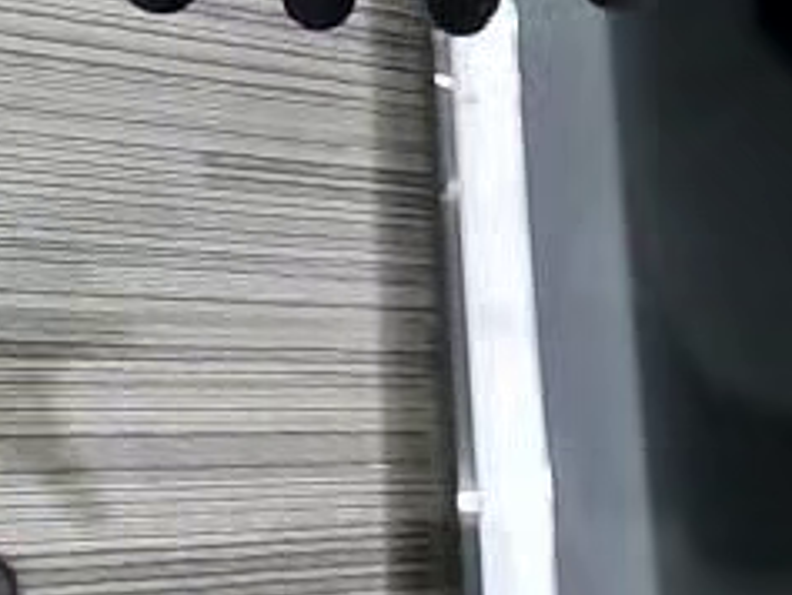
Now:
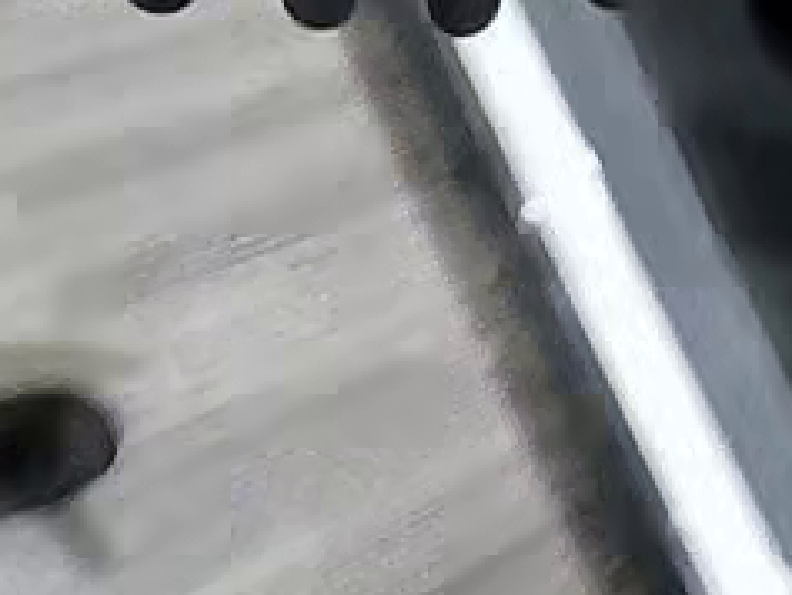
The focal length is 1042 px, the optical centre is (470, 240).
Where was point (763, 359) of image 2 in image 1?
out of view
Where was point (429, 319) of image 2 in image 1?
out of view
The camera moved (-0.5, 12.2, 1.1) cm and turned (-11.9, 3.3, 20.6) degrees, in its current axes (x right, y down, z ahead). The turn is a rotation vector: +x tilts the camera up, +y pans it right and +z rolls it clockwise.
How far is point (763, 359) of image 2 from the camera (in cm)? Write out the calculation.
Same point in image 1: out of view, so can't triangulate
Estimated depth ≈ 57.9 cm
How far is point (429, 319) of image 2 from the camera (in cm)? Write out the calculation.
Same point in image 1: out of view, so can't triangulate
Estimated depth ≈ 66.5 cm
